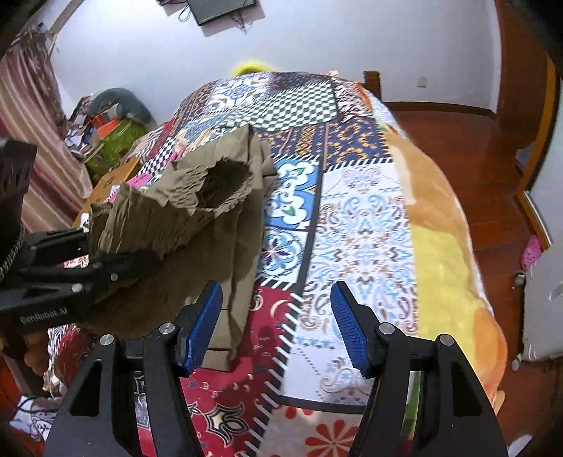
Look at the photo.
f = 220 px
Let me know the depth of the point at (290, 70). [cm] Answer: 117.6 centimeters
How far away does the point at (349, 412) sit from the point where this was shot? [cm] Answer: 10.9 centimeters
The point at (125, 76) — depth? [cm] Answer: 107.1 centimeters
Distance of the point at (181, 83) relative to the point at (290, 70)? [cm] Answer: 80.5 centimeters
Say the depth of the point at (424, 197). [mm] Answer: 220 millimeters
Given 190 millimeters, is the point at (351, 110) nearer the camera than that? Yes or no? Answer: No
